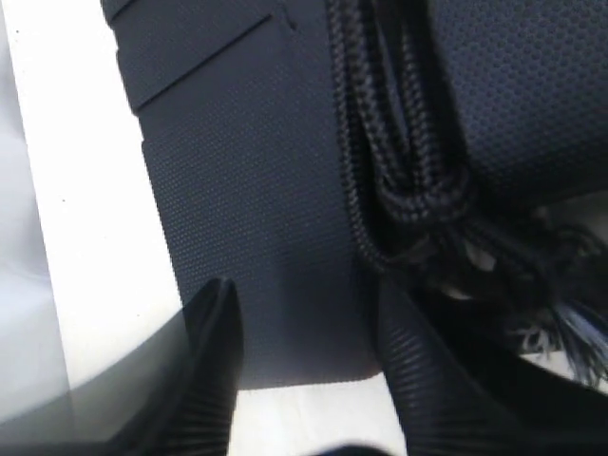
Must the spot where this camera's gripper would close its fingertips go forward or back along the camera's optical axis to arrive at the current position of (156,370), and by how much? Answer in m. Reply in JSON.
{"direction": "back", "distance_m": 0.045}

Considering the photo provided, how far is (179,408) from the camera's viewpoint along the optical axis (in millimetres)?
73

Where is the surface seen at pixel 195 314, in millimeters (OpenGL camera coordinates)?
(-22, -22, -94)

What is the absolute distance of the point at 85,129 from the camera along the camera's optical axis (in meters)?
0.322

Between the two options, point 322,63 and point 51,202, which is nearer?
point 322,63

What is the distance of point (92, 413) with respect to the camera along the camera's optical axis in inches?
2.40

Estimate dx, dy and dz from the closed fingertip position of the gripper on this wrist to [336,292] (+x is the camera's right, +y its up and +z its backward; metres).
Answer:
(0.008, 0.007, -0.014)

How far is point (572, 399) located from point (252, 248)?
0.106 m

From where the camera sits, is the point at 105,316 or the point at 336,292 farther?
the point at 105,316

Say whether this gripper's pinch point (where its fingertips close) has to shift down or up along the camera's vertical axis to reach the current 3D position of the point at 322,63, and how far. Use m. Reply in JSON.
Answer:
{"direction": "up", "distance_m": 0.071}

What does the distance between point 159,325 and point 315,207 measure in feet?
0.655

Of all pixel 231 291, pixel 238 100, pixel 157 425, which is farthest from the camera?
pixel 238 100

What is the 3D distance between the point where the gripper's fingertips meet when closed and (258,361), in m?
0.043

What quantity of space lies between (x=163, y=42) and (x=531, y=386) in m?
0.156

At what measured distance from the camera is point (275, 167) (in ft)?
0.470

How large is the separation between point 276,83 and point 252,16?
0.075ft

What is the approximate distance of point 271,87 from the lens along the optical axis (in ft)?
0.465

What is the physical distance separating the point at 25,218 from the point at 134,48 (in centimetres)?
26.3

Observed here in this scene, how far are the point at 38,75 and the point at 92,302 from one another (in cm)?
17.4

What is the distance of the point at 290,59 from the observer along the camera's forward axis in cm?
13.6

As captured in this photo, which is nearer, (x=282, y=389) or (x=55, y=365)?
(x=282, y=389)

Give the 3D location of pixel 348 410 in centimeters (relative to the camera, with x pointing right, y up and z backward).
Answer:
(2.2, -9.7, -22.5)

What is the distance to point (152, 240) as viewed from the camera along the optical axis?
29.0cm

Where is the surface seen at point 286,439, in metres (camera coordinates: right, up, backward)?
(-0.008, -0.118, -0.240)

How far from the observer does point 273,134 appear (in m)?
0.143

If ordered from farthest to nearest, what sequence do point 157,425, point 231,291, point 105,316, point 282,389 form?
point 105,316
point 282,389
point 231,291
point 157,425

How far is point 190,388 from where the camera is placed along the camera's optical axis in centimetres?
8.0
